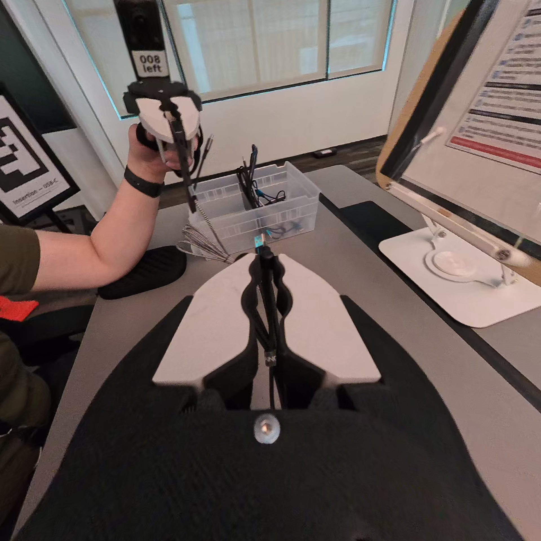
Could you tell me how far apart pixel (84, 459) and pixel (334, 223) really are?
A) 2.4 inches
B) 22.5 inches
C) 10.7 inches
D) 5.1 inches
B

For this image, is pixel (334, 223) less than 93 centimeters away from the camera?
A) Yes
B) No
A

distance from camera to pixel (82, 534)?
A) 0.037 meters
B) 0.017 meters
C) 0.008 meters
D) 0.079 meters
A

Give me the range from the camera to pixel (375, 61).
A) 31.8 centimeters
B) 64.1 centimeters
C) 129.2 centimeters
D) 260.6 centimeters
D

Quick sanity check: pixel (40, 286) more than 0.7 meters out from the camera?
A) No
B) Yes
A

